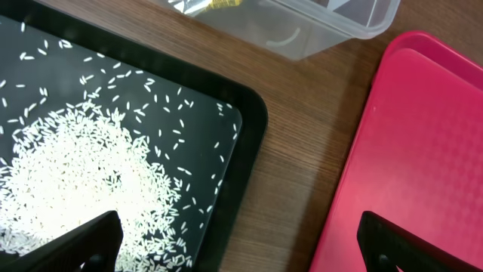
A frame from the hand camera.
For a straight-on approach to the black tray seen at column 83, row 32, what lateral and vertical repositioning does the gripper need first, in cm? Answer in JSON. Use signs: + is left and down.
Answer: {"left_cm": 11.3, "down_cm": -6.3}
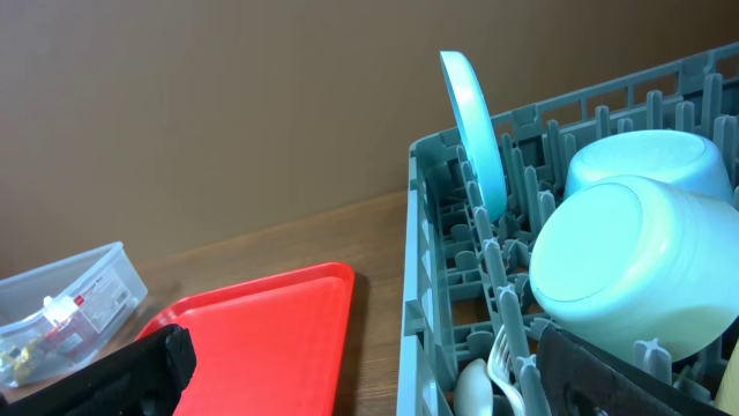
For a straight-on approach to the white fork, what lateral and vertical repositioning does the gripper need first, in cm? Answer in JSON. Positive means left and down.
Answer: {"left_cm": -8.7, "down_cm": 12.1}
